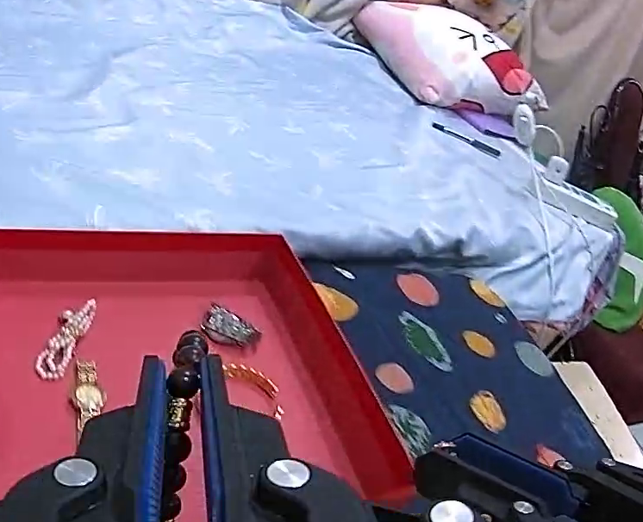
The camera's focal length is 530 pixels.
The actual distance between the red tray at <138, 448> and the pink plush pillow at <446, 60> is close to 42.5 in.
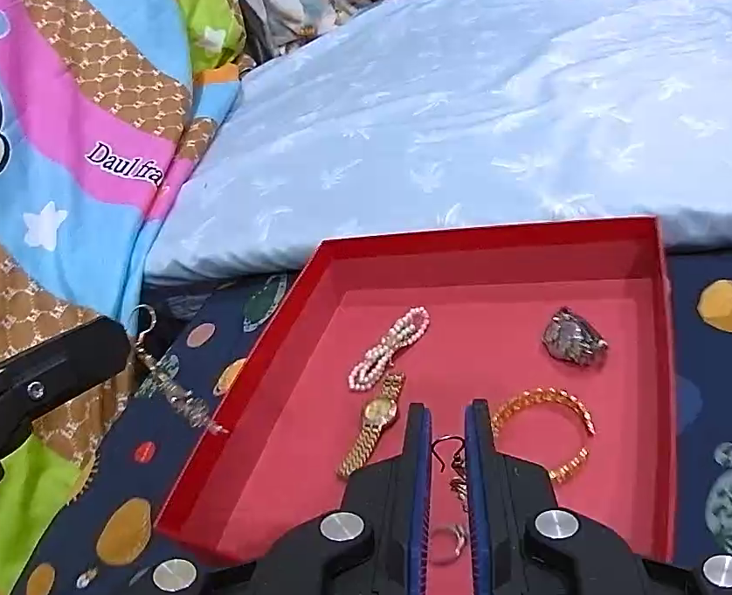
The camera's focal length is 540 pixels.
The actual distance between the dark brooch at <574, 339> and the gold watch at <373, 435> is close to 5.1 in.
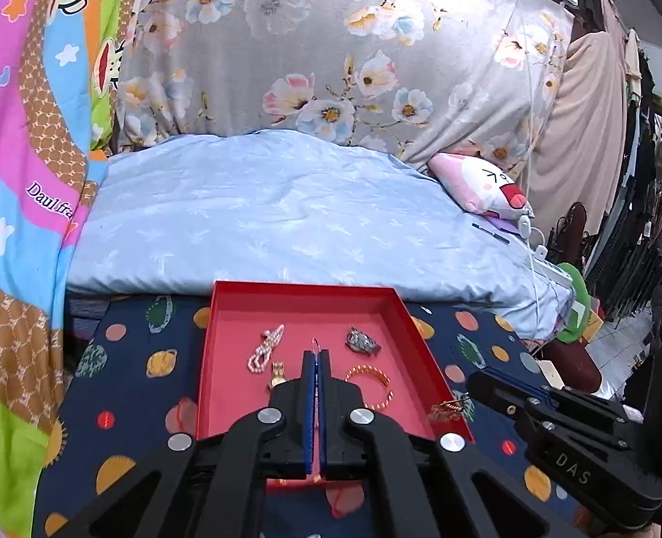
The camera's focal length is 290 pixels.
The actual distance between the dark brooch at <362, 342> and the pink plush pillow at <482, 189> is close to 33.6 in.
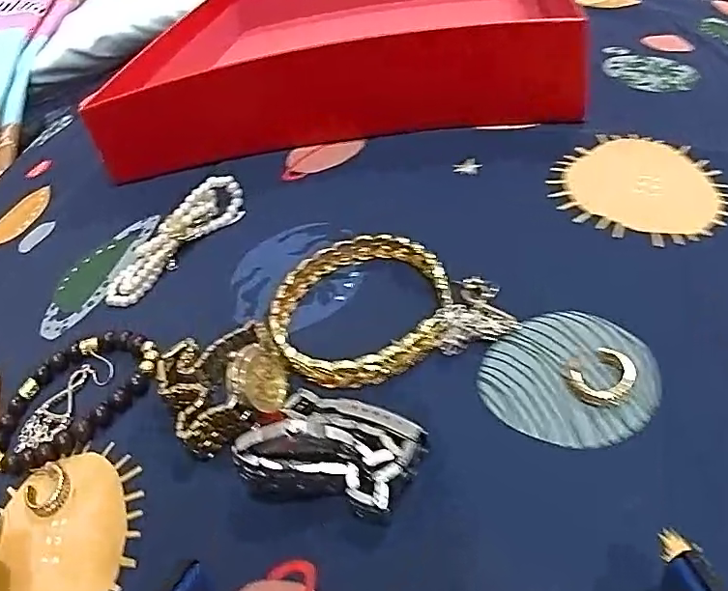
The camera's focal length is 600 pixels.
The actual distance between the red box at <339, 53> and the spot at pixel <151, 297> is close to 5.0 in.
